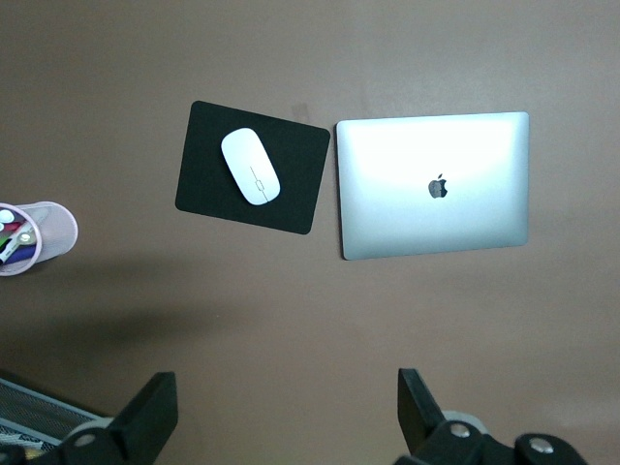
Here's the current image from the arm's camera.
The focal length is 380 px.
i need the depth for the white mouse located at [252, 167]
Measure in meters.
About 0.540 metres.
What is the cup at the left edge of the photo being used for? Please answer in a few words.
Holding pens and markers
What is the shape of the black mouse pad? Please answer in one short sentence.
The mouse pad is rectangular with rounded corners.
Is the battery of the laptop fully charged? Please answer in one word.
Unknown
